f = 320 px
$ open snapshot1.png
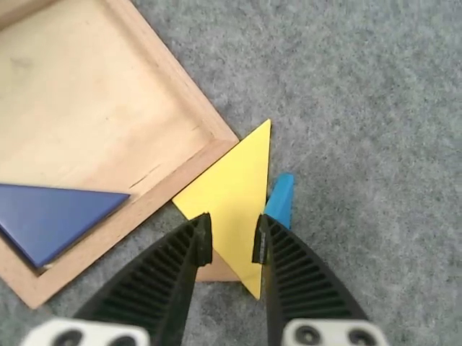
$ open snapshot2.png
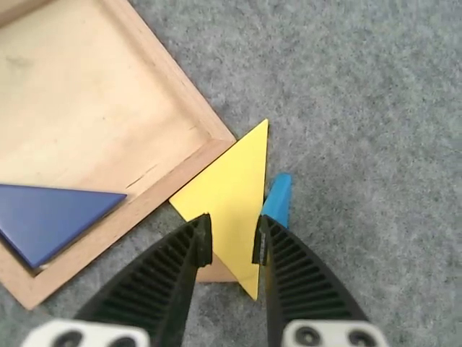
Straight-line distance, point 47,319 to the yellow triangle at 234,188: 4 inches.
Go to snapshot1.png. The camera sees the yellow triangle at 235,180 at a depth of 7 inches.
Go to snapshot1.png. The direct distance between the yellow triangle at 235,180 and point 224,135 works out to 1 inch.
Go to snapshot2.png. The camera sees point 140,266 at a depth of 4 inches.
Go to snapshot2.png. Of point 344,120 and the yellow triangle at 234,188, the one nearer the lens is the yellow triangle at 234,188.
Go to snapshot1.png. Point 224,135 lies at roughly 7 inches from the camera.
